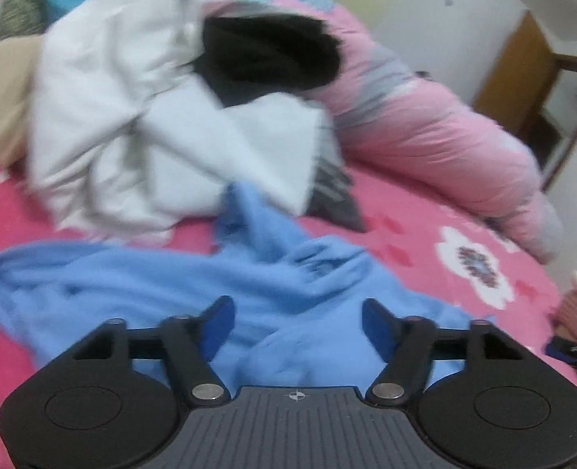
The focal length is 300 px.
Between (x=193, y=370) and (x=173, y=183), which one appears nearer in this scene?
(x=193, y=370)

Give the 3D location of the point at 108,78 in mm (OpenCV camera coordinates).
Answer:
(-166, -141, 216)

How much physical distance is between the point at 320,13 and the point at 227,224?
0.528m

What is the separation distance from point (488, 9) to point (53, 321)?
305.1 centimetres

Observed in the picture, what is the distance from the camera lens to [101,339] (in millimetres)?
84

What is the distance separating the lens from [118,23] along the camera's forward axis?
0.701 ft

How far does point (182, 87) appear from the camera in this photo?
0.941 feet

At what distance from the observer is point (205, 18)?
1.236 feet

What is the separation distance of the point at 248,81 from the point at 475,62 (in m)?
2.549

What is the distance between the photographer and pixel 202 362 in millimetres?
75

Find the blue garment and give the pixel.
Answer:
(305, 286)

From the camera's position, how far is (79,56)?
0.196 metres

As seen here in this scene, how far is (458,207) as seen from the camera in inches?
30.15

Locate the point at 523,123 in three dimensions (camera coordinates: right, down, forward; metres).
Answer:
(2.112, -1.009, 2.015)

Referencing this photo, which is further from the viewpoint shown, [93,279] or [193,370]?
[93,279]

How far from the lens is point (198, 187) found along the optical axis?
0.896ft

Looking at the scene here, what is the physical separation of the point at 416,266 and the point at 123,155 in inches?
16.15

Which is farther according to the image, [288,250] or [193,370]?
[288,250]
